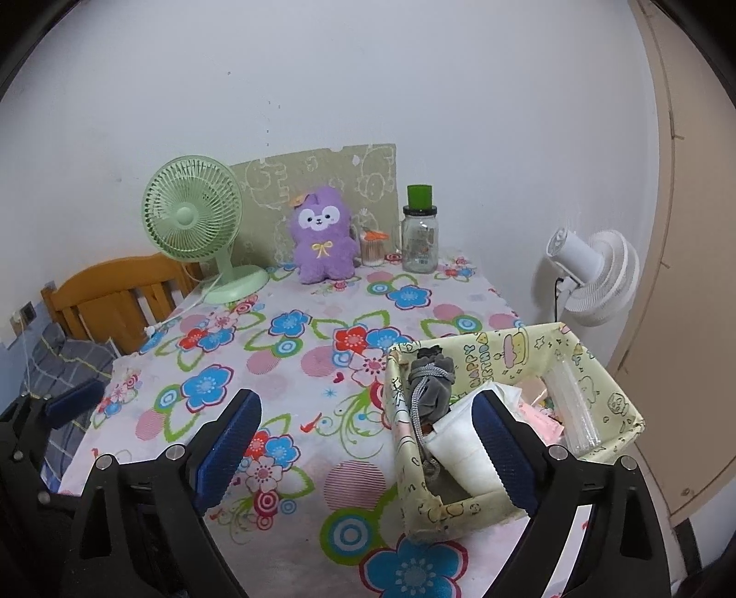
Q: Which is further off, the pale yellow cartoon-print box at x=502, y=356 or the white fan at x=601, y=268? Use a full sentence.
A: Depth comparison of the pale yellow cartoon-print box at x=502, y=356 and the white fan at x=601, y=268: the farther is the white fan.
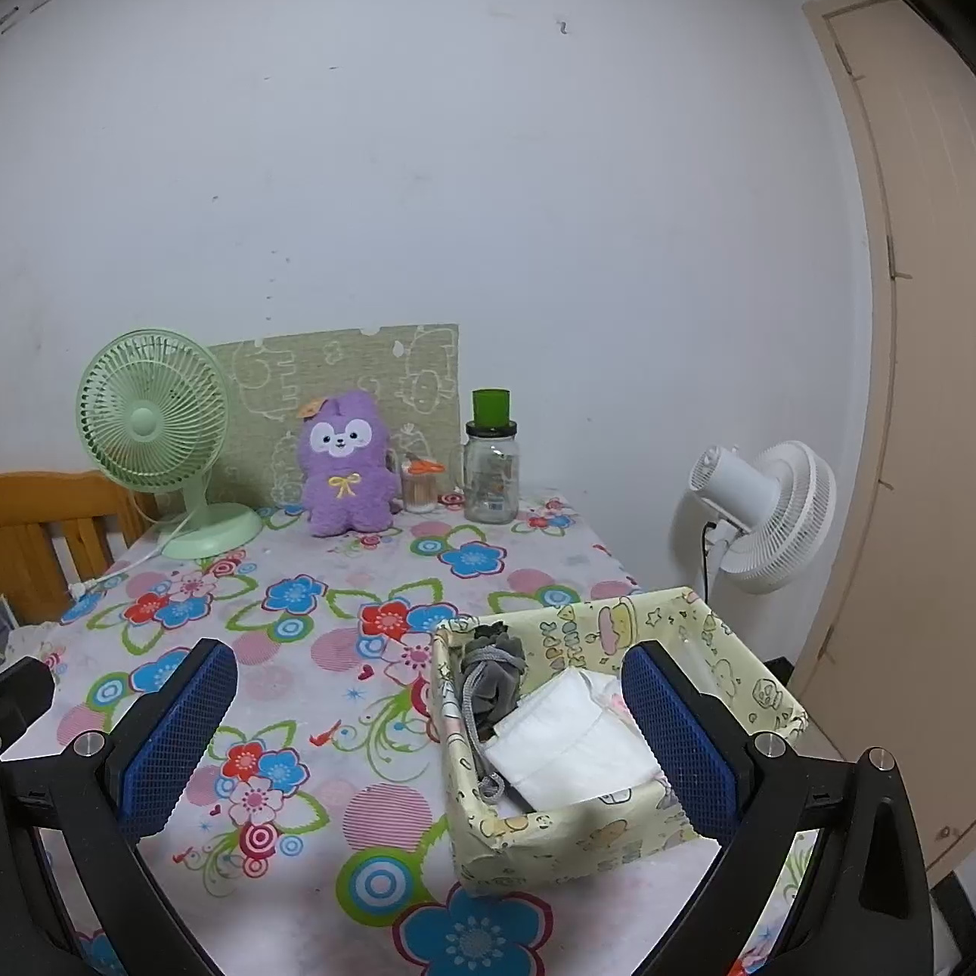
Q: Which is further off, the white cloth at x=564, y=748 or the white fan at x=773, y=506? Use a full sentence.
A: Depth comparison of the white cloth at x=564, y=748 and the white fan at x=773, y=506: the farther is the white fan.
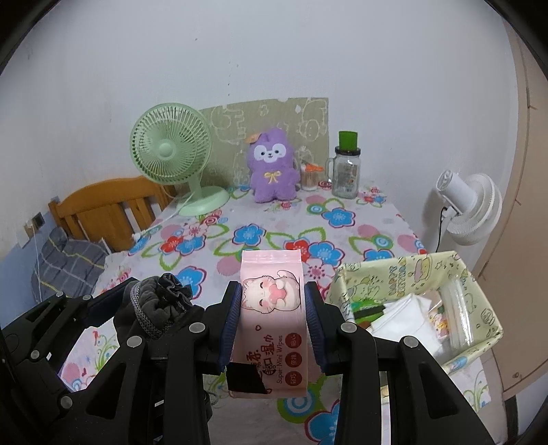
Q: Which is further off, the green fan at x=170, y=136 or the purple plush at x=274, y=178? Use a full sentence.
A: Depth comparison of the green fan at x=170, y=136 and the purple plush at x=274, y=178: the farther is the purple plush.
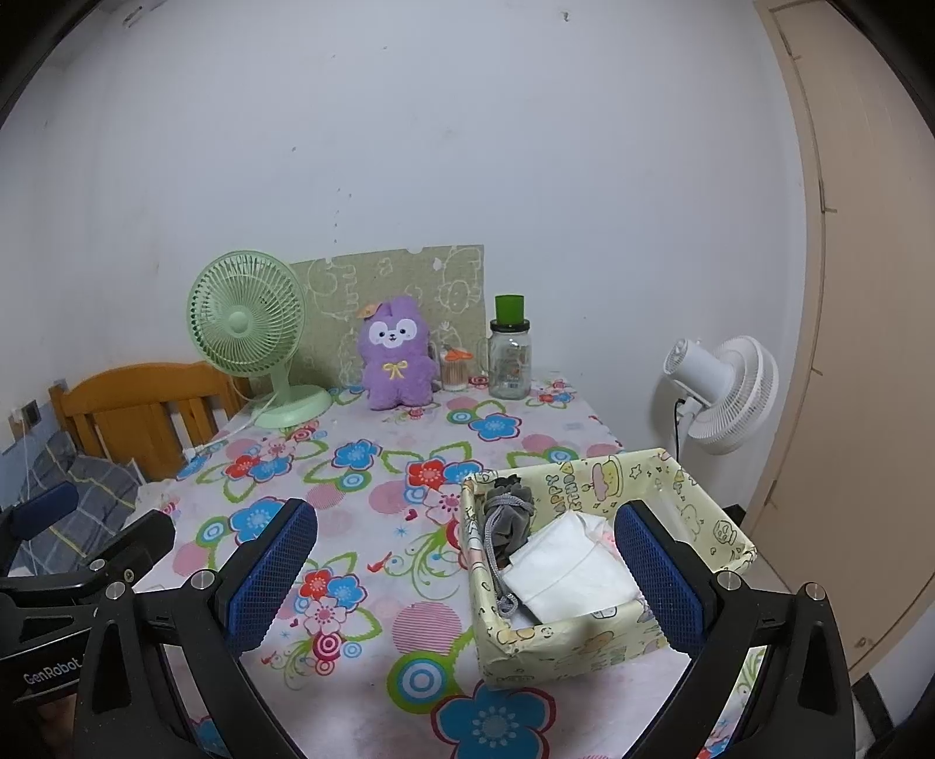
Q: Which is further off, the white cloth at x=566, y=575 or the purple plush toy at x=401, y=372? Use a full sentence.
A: Depth comparison of the white cloth at x=566, y=575 and the purple plush toy at x=401, y=372: the farther is the purple plush toy.
